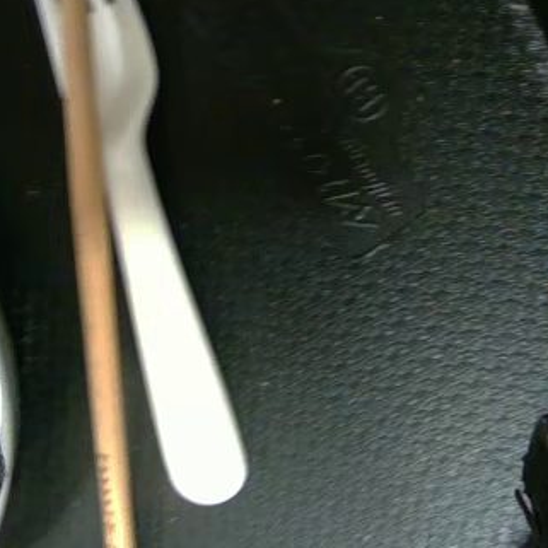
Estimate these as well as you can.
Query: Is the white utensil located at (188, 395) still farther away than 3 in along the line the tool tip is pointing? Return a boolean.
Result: False
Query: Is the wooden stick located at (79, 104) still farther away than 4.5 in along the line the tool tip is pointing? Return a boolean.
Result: False
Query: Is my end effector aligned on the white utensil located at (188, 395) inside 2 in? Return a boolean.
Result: True
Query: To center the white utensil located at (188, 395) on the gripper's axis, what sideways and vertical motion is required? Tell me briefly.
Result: The gripper should go 0.8 in left and 1.3 in down.
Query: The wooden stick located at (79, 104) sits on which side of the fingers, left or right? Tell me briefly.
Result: Looks like left.
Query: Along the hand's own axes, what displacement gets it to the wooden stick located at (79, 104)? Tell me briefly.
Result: Move 1.8 in left, 1.7 in up and 2.6 in forward.
